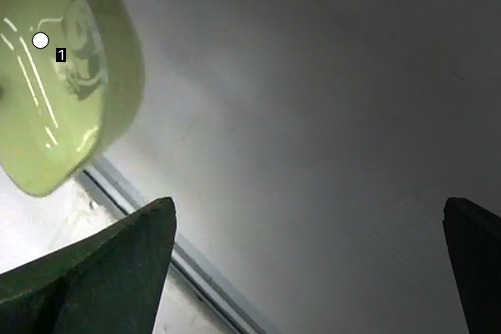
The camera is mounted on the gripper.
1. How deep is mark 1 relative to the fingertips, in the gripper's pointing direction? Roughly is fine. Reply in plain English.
14 centimetres in the pointing direction.
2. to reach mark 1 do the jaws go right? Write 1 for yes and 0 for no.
0
